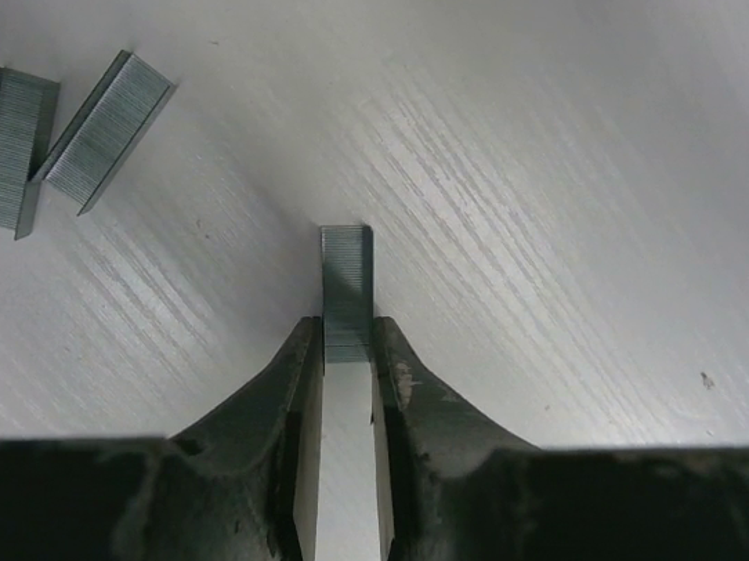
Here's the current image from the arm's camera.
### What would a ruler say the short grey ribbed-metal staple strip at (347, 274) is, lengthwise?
About 3.5 cm

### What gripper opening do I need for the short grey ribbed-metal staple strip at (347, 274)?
About 1.2 cm

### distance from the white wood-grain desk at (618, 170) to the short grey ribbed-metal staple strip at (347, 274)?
About 7.4 cm

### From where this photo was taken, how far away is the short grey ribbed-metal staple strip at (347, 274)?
About 14.9 cm

